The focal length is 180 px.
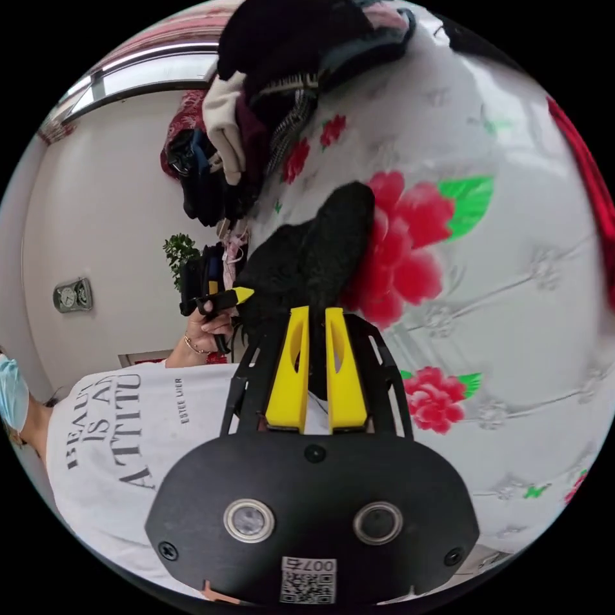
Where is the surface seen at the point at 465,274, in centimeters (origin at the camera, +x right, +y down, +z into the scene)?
(14.5, -3.1, 12.8)

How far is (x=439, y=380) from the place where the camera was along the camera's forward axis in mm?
151

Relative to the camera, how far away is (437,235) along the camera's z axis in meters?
0.148

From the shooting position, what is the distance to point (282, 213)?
0.454 metres

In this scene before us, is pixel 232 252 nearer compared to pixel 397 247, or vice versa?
pixel 397 247

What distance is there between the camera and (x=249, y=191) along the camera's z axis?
23.48 inches

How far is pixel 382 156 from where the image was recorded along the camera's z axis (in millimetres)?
186

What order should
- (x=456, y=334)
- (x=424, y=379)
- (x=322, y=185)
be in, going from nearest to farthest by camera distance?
(x=456, y=334) < (x=424, y=379) < (x=322, y=185)

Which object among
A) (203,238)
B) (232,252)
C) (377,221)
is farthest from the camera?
(203,238)

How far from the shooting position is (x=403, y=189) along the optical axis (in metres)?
0.171

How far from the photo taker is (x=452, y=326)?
0.466 feet

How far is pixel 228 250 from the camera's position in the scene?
2.384 ft

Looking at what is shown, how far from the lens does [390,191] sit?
0.188 m

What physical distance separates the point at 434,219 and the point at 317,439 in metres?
0.208

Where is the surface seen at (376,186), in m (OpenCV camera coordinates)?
(0.093, -0.163, 0.203)

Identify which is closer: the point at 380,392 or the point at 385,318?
the point at 380,392

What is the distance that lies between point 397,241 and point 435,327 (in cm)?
10.5

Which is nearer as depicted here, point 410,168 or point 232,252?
point 410,168

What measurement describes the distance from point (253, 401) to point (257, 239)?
0.674 m

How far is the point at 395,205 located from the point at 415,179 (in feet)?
0.133

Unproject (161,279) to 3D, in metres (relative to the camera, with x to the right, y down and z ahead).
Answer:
(-1.263, -0.254, 1.265)

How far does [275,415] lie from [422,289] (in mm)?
182

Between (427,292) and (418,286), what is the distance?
0.040 ft
